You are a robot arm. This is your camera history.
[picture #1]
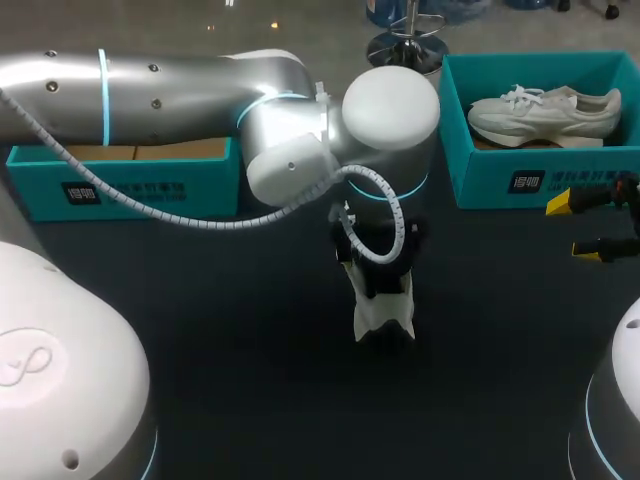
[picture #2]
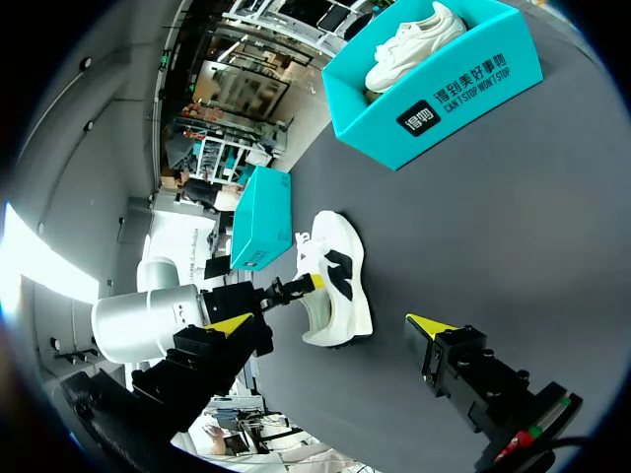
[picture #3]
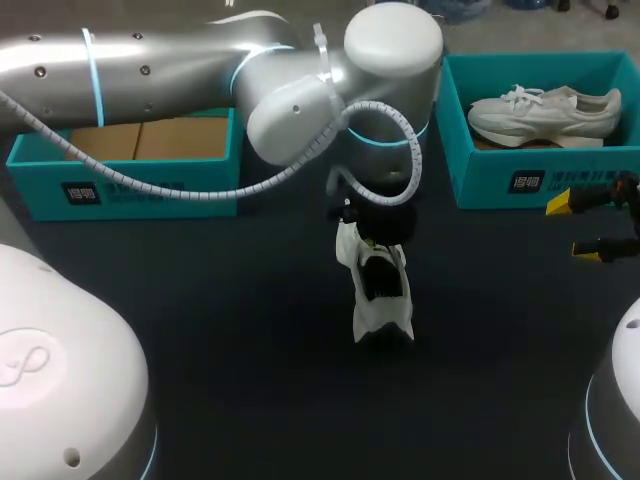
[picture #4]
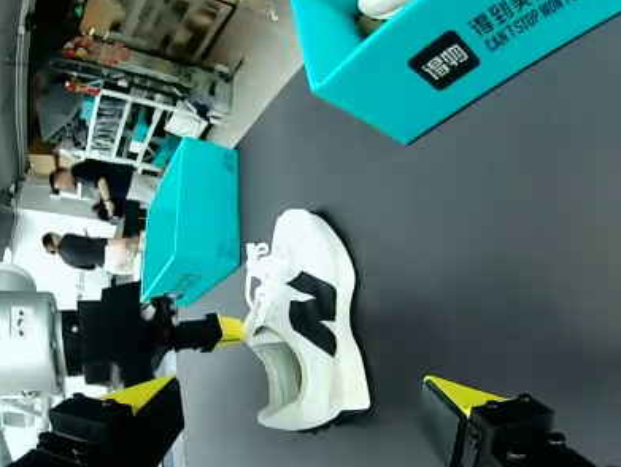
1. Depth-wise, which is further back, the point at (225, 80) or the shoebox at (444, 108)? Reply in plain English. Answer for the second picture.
The point at (225, 80) is further away.
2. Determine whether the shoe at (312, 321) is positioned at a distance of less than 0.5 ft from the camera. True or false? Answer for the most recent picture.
False
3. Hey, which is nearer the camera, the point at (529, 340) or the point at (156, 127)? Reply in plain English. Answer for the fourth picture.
The point at (529, 340) is closer.
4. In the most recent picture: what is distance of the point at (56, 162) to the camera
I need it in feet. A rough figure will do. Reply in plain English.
The camera is 12 ft from the point at (56, 162).
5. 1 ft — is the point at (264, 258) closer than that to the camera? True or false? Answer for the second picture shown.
False
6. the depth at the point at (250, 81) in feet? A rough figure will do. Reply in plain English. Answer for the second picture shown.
Around 12 ft.
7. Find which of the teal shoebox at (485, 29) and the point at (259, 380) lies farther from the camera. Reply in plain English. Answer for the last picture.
The point at (259, 380) sits farther back.
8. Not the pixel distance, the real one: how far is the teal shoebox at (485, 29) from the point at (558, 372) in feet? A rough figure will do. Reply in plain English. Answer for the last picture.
approx 1 ft
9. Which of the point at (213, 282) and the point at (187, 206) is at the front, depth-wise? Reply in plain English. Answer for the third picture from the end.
The point at (213, 282) sits closer.
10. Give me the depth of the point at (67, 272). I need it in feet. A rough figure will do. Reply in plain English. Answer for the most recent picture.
Roughly 12 ft.
